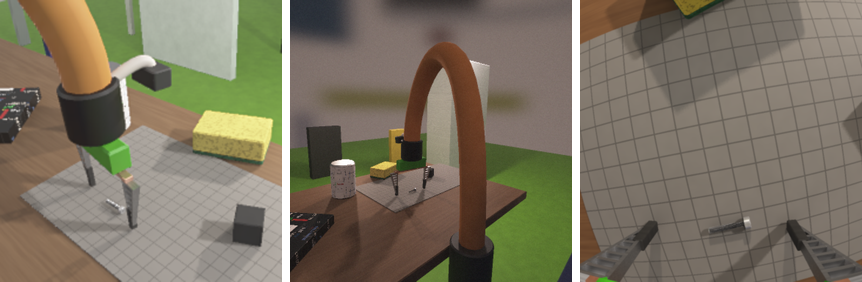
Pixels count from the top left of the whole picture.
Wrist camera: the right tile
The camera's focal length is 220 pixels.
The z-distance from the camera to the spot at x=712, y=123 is 15.7 cm.
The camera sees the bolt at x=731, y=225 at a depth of 15.3 cm.
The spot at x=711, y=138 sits 15.7 cm from the camera.
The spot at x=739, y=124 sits 15.6 cm from the camera.
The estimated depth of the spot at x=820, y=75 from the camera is 15.1 cm.
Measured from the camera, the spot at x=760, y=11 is 15.1 cm away.
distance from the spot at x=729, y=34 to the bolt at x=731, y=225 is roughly 14.3 cm
